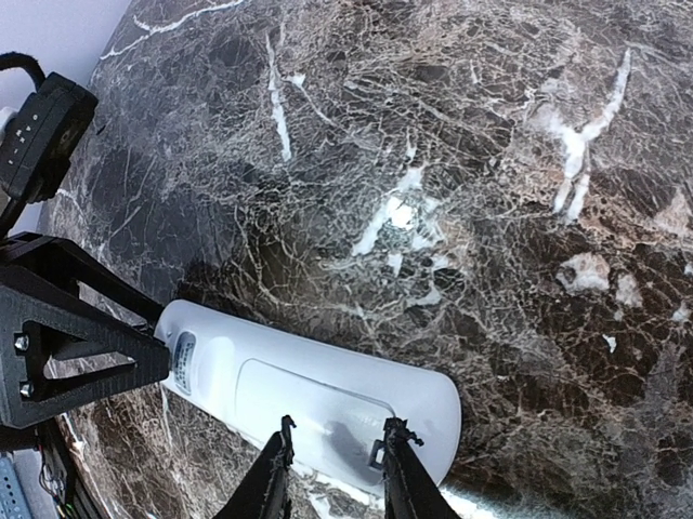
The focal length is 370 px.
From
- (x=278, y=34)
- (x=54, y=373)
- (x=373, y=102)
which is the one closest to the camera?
(x=373, y=102)

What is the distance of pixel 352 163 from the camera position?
13.9 cm

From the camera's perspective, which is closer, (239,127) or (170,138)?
(239,127)

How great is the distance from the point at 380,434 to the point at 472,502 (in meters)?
0.046

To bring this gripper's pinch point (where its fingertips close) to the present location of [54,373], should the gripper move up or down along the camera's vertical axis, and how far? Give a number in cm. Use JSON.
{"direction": "down", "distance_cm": 6.0}

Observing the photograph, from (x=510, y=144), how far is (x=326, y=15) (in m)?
0.115

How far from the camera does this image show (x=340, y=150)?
0.143m

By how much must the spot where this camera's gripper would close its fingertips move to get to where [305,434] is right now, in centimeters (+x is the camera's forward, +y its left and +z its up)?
(1.5, 1.0, -0.3)

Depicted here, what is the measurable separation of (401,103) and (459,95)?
0.023m

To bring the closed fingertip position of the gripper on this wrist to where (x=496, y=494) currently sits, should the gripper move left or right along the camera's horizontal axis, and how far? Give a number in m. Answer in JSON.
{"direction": "right", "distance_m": 0.052}

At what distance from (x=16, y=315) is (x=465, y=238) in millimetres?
160

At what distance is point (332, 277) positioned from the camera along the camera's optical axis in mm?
138

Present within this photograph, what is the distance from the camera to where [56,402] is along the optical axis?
0.114 meters

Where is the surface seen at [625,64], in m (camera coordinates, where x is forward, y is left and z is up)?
(0.089, -0.100, 0.068)

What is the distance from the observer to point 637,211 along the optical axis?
0.087m

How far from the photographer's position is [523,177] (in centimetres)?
10.7

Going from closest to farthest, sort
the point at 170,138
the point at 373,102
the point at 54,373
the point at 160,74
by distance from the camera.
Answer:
the point at 373,102 → the point at 170,138 → the point at 160,74 → the point at 54,373

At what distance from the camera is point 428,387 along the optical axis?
0.337 feet

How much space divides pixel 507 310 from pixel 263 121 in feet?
0.441

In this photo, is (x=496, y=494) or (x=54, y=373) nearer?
(x=496, y=494)

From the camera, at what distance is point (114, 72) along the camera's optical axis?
29.0 centimetres

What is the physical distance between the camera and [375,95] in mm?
138

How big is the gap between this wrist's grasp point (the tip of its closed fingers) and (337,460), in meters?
0.013

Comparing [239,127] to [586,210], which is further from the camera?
[239,127]

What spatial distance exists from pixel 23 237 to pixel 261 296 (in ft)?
0.460

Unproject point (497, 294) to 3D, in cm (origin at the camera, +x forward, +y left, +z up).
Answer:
(10.7, -5.0, -1.1)

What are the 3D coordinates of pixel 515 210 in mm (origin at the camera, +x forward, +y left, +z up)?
(107, -57, 16)
